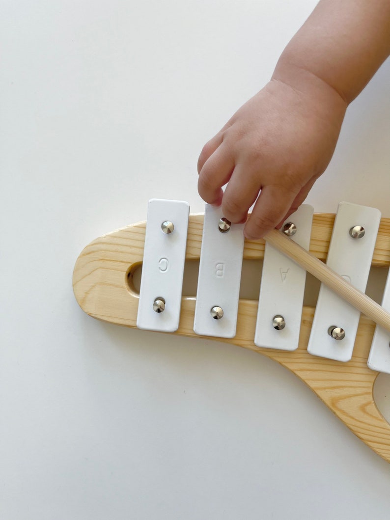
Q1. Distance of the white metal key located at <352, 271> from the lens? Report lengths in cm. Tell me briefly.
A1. The white metal key located at <352, 271> appears at a camera distance of 36.9 centimeters.

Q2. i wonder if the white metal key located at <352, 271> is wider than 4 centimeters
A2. Nope

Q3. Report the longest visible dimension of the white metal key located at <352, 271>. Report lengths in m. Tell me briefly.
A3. Taking its longest dimension, the white metal key located at <352, 271> measures about 0.084 meters.

